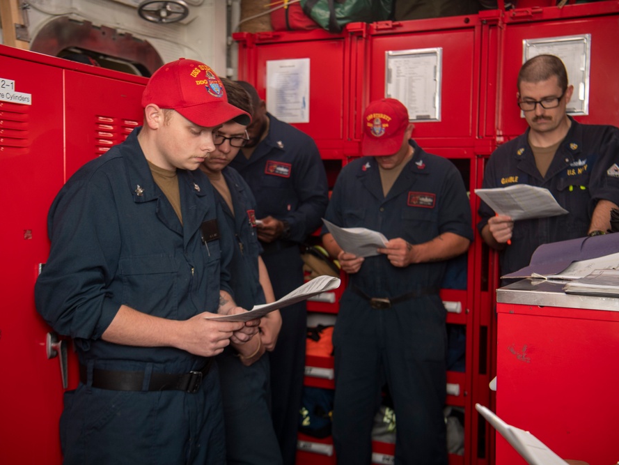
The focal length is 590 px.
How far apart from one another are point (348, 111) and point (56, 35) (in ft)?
5.65

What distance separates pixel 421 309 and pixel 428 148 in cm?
103

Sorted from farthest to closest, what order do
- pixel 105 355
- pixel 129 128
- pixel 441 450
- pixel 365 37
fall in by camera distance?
1. pixel 365 37
2. pixel 441 450
3. pixel 129 128
4. pixel 105 355

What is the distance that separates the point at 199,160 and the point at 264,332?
0.92 meters

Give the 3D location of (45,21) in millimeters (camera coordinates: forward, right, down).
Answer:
(2868, -1284, -1026)

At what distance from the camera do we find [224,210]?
8.18ft

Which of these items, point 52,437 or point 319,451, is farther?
point 319,451

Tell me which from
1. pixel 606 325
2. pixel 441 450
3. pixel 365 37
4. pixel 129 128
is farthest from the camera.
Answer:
pixel 365 37

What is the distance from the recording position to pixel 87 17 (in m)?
3.15

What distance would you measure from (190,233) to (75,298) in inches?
17.1

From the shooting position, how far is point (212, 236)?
7.03 ft

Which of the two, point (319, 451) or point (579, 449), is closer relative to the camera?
point (579, 449)

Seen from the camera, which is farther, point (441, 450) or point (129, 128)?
point (441, 450)

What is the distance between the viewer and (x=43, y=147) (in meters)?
2.08

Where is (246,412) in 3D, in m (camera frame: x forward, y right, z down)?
(2.44, -0.26, 0.75)

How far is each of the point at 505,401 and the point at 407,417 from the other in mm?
1679

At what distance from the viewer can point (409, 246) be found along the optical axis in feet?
10.2

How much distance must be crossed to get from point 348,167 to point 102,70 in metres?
1.61

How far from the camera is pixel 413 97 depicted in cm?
360

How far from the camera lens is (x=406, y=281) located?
10.5ft

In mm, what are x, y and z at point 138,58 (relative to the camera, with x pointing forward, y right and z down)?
(3481, -1008, -1025)

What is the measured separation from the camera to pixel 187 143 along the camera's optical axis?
6.49ft

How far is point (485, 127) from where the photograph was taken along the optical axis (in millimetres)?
3450
